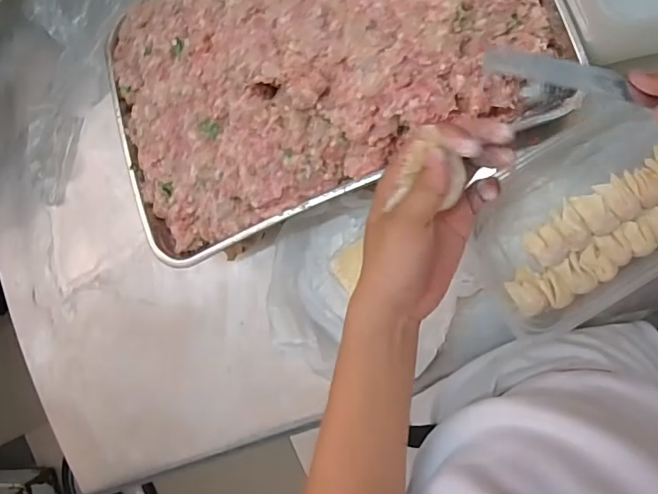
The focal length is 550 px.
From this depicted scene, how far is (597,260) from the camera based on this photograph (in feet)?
1.617

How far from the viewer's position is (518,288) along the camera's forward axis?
1.722 ft

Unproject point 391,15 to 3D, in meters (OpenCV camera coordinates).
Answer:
(0.044, -0.217, 0.478)

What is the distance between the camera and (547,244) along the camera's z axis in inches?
20.03

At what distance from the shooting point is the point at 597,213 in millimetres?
497

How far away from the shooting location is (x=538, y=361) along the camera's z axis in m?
0.453

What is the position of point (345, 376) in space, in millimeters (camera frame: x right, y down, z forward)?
(11, 89, 372)

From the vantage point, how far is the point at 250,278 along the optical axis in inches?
24.94

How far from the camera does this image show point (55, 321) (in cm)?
71.6

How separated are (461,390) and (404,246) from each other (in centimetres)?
22.0

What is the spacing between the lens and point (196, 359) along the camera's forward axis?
660mm

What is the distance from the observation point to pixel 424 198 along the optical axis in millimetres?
331

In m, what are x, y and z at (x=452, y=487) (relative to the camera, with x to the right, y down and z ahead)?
(0.085, 0.173, 0.360)
